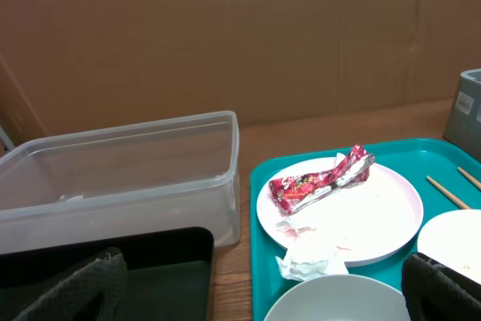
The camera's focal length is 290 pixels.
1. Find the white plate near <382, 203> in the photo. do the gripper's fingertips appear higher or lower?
Lower.
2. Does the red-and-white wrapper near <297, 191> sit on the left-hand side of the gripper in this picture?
No.
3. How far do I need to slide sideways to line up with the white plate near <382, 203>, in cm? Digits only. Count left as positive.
-14.0
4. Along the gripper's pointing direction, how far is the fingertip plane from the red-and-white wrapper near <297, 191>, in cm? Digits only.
22.8
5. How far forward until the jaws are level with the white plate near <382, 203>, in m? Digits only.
0.217
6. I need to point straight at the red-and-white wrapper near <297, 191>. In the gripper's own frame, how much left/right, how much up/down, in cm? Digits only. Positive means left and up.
(-3.9, -11.3)
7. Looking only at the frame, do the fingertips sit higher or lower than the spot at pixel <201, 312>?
Higher.
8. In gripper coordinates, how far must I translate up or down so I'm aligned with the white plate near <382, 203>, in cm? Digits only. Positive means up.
-12.4
